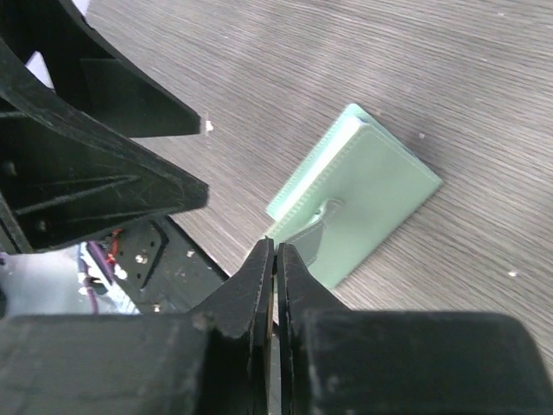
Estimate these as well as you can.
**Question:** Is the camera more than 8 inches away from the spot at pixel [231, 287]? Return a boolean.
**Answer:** False

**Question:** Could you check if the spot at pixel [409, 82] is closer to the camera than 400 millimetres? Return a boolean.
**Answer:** True

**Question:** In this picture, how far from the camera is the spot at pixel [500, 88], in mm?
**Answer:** 207 millimetres

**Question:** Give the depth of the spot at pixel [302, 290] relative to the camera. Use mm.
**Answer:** 94 millimetres

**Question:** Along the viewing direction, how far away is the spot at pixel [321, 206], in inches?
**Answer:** 10.0 inches

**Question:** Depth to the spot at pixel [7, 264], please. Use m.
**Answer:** 0.630 metres

